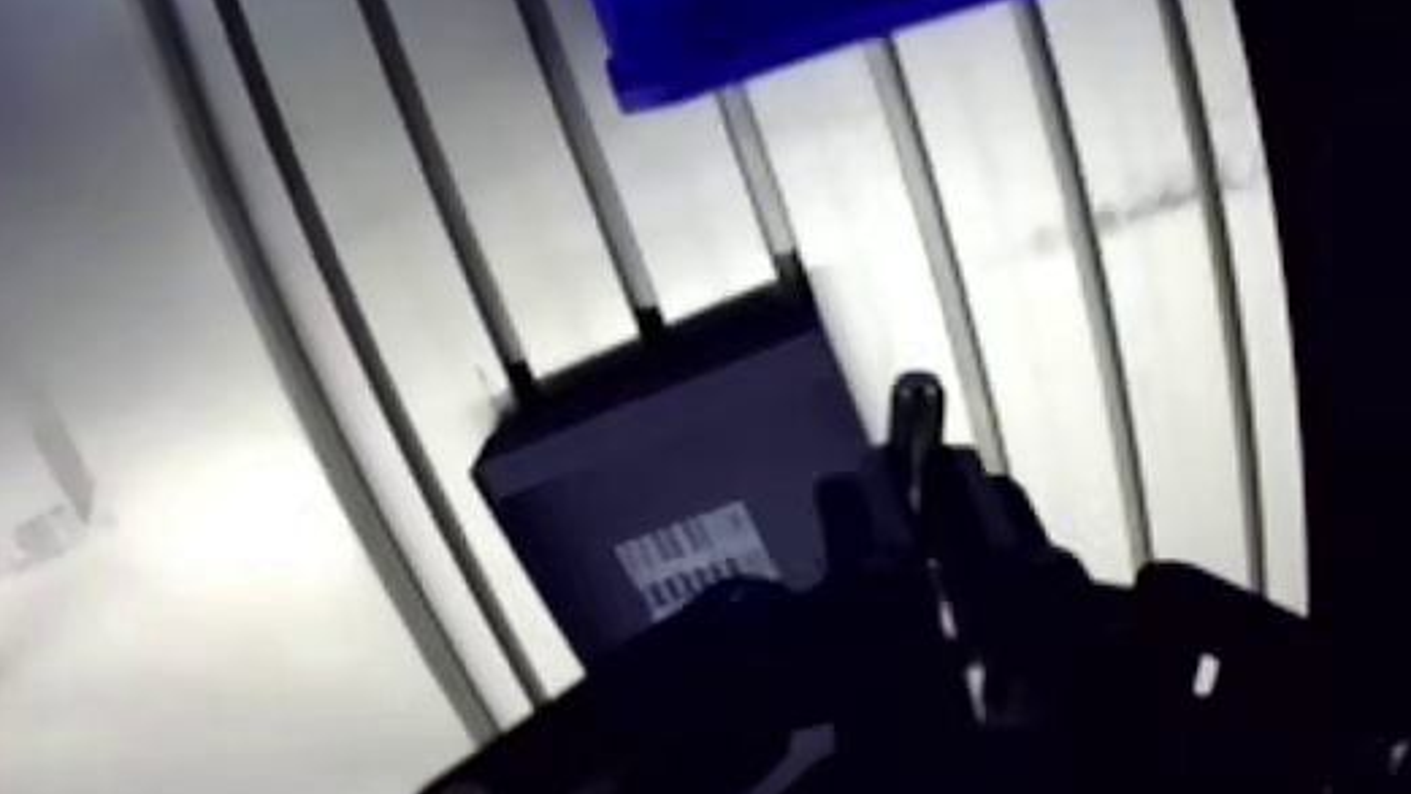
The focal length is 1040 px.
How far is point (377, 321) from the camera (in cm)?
35.0
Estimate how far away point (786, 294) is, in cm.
34.8
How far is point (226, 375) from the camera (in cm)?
34.6
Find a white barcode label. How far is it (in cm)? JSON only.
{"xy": [702, 548], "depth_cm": 37.5}
